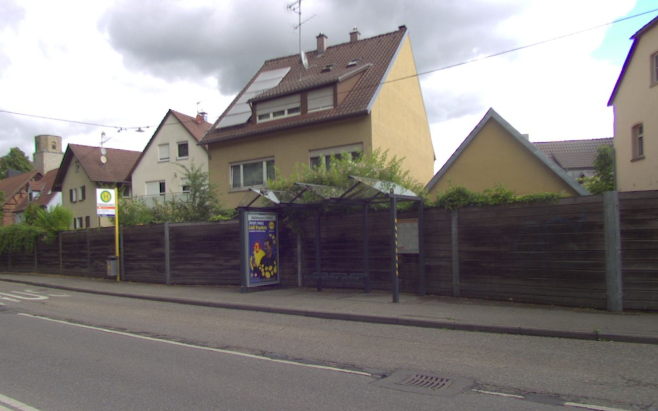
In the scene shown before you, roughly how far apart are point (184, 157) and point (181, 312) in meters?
26.6

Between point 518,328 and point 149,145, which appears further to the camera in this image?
point 149,145

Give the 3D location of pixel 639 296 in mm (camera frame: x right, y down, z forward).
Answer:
(5270, 1538, 9160)

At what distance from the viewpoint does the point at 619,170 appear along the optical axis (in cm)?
2833

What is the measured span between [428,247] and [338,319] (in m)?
3.42

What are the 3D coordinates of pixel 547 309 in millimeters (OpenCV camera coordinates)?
(4030, 1896, 9763)

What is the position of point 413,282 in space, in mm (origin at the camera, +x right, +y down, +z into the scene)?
(2013, 1829, 12369)

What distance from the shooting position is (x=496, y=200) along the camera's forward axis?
10.8m

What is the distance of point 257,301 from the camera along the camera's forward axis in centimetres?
1189

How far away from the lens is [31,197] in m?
51.4

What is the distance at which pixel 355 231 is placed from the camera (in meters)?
13.5

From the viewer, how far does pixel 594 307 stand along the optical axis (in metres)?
9.58

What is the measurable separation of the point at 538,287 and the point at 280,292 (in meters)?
6.80

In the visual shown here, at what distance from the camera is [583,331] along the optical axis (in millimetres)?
7707

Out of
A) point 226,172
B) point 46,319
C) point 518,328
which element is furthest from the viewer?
point 226,172

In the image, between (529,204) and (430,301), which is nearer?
(529,204)

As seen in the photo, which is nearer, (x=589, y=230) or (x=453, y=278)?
(x=589, y=230)

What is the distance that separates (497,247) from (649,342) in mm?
3761

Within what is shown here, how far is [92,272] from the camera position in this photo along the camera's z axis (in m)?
19.8

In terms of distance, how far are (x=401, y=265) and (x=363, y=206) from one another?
1.75 meters

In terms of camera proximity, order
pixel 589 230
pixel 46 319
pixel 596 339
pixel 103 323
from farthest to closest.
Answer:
pixel 46 319, pixel 103 323, pixel 589 230, pixel 596 339

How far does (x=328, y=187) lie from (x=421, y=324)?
5786mm

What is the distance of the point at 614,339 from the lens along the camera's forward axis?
749cm
